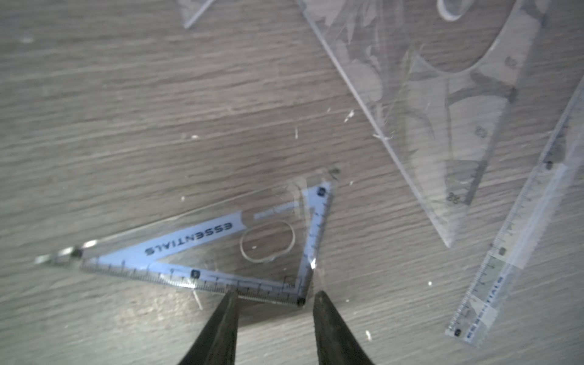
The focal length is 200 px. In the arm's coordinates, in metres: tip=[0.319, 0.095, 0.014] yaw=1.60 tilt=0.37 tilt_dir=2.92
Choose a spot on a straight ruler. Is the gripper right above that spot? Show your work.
Straight ruler: pixel (515, 237)
Where the gripper would land: (282, 294)
Gap right in the picture ≈ 0.128 m
Gap up in the picture ≈ 0.023 m
Picture right, in the arm's axes = (cos(yaw), sin(yaw)) = (cos(1.60), sin(1.60)) = (-0.029, 1.000)
Picture up, in the arm's axes = (-sin(yaw), cos(yaw)) = (-1.000, -0.029)
Move = gap right × picture right + gap up × picture up = 0.128 × (-0.029, 1.000) + 0.023 × (-1.000, -0.029) = (-0.027, 0.127) m
New position = tip + move = (0.319, 0.095) + (-0.027, 0.127) = (0.292, 0.222) m
Length of the move = √((-0.027)² + 0.127²) = 0.130 m
Lined up (within 0.02 m)? 0.130 ≥ 0.02, so no
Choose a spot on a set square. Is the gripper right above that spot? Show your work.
Set square: pixel (202, 240)
Where the gripper would land: (282, 294)
Gap right in the picture ≈ -0.036 m
Gap up in the picture ≈ 0.027 m
Picture right, in the arm's axes = (cos(yaw), sin(yaw)) = (cos(1.60), sin(1.60)) = (-0.029, 1.000)
Picture up, in the arm's axes = (-sin(yaw), cos(yaw)) = (-1.000, -0.029)
Move = gap right × picture right + gap up × picture up = -0.036 × (-0.029, 1.000) + 0.027 × (-1.000, -0.029) = (-0.026, -0.037) m
New position = tip + move = (0.319, 0.095) + (-0.026, -0.037) = (0.293, 0.058) m
Length of the move = √((-0.026)² + (-0.037)²) = 0.045 m
Lined up (within 0.02 m)? 0.045 ≥ 0.02, so no
